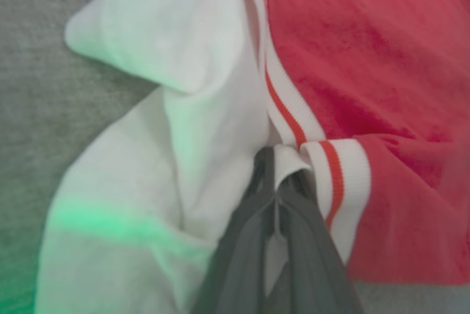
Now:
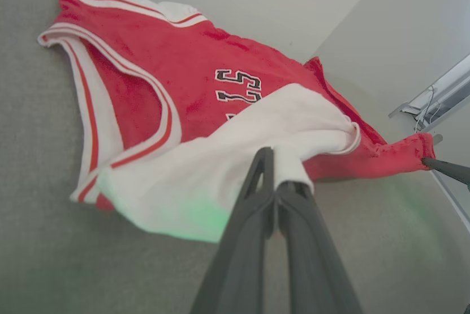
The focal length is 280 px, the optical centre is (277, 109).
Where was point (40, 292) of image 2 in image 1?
out of view
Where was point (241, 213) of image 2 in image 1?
on the gripper
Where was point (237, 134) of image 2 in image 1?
moved
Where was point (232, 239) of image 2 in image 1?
on the gripper
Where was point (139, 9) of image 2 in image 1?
out of view
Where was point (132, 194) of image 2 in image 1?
moved
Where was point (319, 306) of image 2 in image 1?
on the gripper
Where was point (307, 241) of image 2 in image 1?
on the gripper
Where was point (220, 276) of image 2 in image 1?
on the gripper
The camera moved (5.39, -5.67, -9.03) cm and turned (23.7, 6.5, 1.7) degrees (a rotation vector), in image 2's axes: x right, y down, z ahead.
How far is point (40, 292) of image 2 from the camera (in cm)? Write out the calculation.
Same point in image 1: out of view, so can't triangulate
Depth by eye ≈ 12.8 cm
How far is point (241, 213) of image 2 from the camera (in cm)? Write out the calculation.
Same point in image 1: it moves with the camera, so can't triangulate
Depth by eye ≈ 7.0 cm
